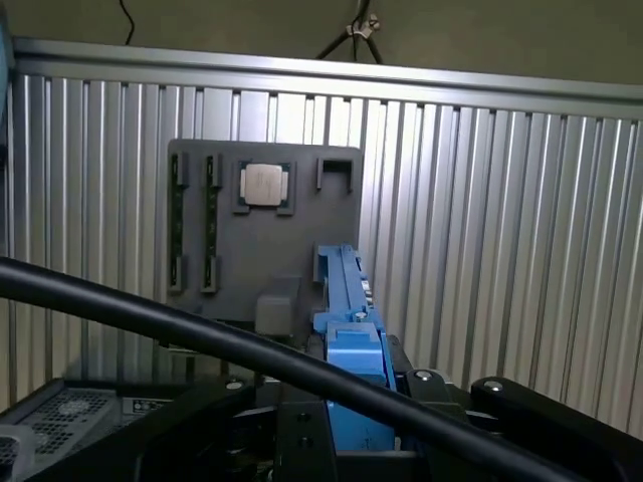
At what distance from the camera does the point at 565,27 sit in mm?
1288

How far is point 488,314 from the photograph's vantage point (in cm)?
45.3

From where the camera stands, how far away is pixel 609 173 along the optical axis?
0.45m

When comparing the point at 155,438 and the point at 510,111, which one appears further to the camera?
the point at 510,111

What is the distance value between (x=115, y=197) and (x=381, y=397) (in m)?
0.43

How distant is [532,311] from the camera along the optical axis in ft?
1.48

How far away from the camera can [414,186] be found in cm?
43.8

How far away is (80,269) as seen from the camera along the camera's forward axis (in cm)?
43.3

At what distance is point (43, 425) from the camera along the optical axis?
36.9cm

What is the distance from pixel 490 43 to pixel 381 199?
3.764ft

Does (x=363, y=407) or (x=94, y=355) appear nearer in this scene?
(x=363, y=407)

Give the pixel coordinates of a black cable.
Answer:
(151, 311)

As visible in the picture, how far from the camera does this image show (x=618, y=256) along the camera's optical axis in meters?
0.45

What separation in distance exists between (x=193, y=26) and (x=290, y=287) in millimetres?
1199

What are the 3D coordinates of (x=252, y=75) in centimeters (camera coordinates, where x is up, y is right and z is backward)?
(18.3, -7.4, -42.4)

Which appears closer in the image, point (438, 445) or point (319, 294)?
point (438, 445)

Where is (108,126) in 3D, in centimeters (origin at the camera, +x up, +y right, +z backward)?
(12.8, -22.9, -42.1)

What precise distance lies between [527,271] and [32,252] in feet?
1.82
